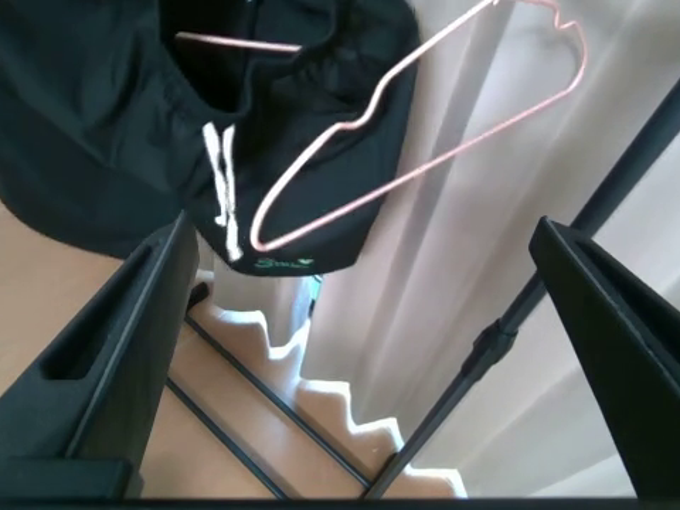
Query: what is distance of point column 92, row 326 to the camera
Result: Roughly 10.2 cm.
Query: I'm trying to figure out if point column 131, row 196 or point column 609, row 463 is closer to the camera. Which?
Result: Point column 131, row 196.
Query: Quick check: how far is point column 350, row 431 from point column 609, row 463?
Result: Roughly 67.1 cm.
